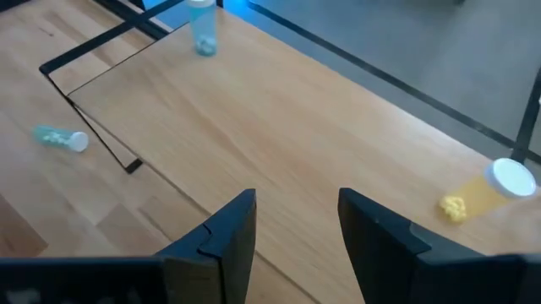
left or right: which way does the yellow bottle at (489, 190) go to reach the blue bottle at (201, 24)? Left.
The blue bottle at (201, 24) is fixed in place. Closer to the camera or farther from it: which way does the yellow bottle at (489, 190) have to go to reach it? Farther.
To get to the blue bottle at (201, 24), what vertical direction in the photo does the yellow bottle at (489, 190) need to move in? Up.
